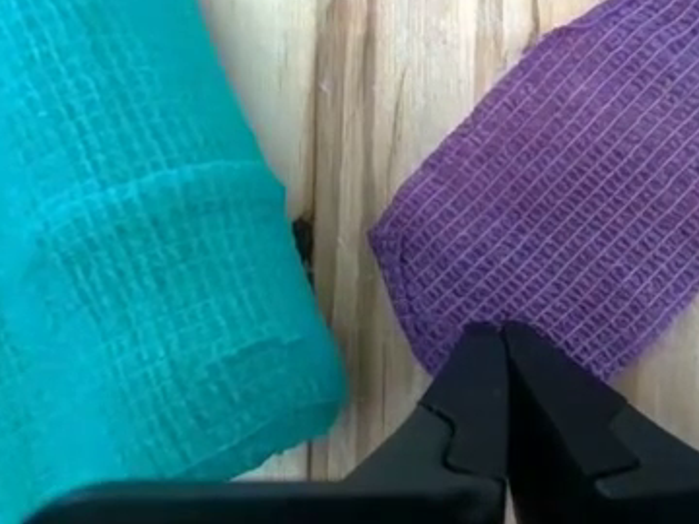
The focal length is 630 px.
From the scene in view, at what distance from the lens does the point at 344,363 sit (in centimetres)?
12.1

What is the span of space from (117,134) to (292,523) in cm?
7.7

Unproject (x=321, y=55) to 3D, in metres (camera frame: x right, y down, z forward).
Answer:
(-0.005, -0.040, 0.124)

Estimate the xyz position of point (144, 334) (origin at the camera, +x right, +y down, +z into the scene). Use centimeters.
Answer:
(-2.9, 1.0, 9.5)

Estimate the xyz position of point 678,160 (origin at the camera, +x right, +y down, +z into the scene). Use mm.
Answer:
(55, -17, 98)

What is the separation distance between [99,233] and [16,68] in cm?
2.9

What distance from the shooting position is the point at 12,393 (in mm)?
116

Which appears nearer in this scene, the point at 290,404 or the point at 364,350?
the point at 290,404

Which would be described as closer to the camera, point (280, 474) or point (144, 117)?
point (144, 117)

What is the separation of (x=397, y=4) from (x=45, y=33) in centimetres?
5.9

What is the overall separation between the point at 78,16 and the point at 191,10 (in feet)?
0.064

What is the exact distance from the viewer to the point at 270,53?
0.128m

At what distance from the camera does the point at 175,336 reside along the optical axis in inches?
3.70

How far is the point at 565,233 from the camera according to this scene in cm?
10.5

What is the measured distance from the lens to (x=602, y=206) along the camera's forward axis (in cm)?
10.2

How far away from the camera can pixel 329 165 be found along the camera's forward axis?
0.405 ft

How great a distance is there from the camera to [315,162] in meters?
0.124

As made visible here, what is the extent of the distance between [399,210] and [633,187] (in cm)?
4.1

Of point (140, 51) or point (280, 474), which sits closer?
point (140, 51)

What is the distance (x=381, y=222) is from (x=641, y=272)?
4.7 centimetres

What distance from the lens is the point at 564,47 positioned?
10.6cm
